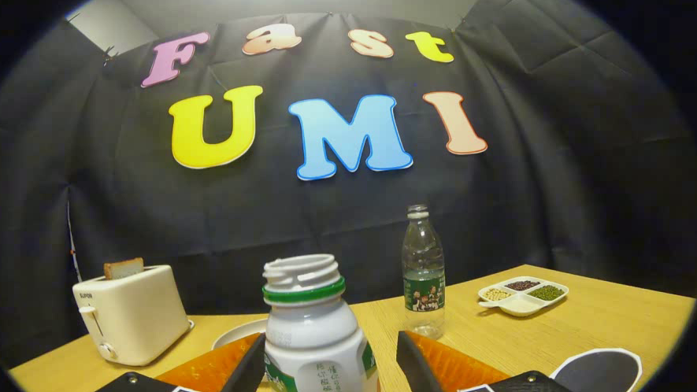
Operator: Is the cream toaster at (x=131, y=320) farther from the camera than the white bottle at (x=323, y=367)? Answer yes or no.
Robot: Yes
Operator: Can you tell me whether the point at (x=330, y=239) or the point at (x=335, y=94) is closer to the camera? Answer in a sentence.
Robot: The nearer one is the point at (x=330, y=239).
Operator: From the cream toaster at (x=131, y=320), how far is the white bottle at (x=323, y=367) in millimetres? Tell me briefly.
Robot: Straight line: 351 mm.
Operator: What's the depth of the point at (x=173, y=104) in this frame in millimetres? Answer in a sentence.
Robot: It's roughly 670 mm from the lens.
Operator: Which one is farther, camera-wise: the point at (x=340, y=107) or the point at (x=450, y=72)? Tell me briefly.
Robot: the point at (x=450, y=72)
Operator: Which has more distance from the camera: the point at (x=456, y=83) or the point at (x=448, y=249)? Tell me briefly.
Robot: Looks like the point at (x=456, y=83).
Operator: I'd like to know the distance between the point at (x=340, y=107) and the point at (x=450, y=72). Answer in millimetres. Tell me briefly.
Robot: approx 511 mm
